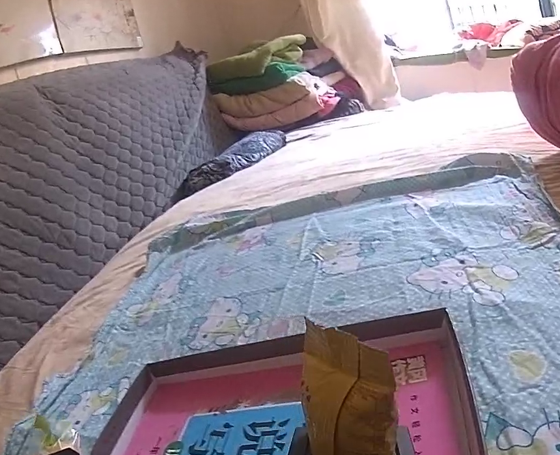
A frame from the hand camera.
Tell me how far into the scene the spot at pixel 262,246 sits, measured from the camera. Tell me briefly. Around 62.8 centimetres.
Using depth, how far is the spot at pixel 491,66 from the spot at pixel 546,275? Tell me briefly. Just about 267.0 centimetres.
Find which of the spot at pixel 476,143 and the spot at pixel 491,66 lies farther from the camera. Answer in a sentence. It would be the spot at pixel 491,66.
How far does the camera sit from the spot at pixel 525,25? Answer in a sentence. It's about 237.6 centimetres away.
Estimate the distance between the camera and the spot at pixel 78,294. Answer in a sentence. I'd estimate 77.4 centimetres.
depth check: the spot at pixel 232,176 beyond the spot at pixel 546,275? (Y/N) Y
